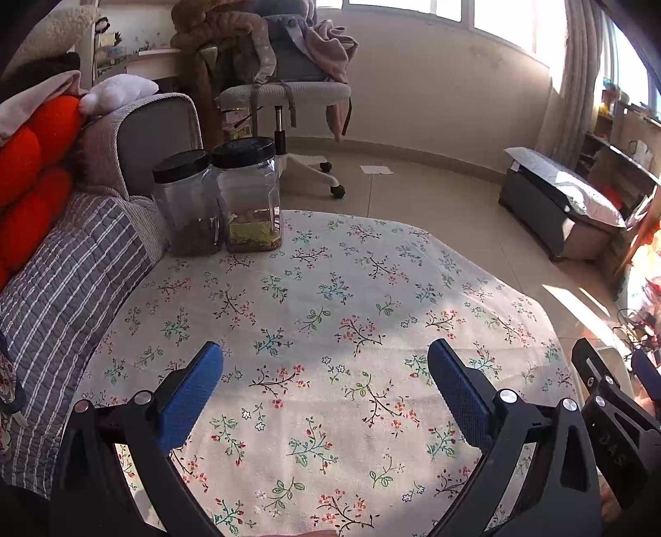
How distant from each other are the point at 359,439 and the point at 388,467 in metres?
0.040

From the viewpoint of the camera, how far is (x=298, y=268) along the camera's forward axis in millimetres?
358

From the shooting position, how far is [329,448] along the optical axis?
190 millimetres

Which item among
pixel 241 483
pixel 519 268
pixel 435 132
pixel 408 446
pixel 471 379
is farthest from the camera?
pixel 435 132

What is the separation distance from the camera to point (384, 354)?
0.264m

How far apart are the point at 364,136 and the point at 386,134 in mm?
149

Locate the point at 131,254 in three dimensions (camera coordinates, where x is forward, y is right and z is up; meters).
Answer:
(0.300, -0.293, 0.029)

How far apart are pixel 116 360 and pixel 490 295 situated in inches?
21.22

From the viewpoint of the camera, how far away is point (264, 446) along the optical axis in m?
0.188

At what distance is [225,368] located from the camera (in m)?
0.244

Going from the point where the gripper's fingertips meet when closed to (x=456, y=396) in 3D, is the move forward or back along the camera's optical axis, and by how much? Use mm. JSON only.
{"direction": "back", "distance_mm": 52}

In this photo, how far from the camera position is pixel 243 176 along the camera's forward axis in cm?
30.8

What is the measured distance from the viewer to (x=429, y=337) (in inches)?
10.94

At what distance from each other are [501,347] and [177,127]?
61.8 cm

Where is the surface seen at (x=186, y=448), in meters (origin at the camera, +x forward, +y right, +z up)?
(0.174, -0.133, -0.167)

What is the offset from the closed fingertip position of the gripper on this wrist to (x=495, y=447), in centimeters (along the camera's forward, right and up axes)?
(-8.7, 4.4, -1.1)

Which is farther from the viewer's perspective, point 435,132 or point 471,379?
point 435,132

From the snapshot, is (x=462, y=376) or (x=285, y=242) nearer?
(x=462, y=376)

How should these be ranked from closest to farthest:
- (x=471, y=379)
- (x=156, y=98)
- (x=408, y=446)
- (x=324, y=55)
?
(x=471, y=379) < (x=408, y=446) < (x=156, y=98) < (x=324, y=55)

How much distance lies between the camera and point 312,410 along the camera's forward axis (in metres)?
0.218

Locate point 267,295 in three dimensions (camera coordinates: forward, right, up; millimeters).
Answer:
(322, -75, -27)

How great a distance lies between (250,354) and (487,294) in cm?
34.9

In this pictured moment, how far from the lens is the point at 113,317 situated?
0.896 ft

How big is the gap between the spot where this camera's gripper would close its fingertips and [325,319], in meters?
0.168

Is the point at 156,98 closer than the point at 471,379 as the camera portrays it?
No

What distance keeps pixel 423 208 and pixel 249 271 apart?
3.039ft

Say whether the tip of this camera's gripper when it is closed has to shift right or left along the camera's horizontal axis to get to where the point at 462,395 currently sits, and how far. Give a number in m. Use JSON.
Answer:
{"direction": "right", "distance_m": 0.049}
